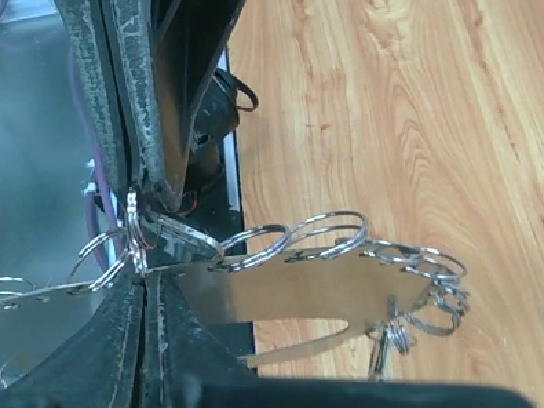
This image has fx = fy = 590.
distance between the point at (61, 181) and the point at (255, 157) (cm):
20.5
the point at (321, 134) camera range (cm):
61.5
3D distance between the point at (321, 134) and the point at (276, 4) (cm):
18.3
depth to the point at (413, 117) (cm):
61.8
